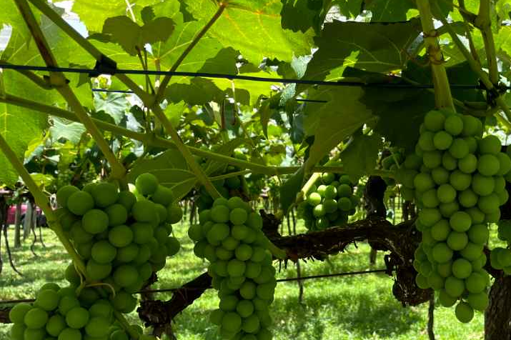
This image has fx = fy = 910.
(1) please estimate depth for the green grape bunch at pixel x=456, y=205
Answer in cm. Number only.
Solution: 85.5
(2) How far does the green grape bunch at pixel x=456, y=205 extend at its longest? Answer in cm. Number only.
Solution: 19.2
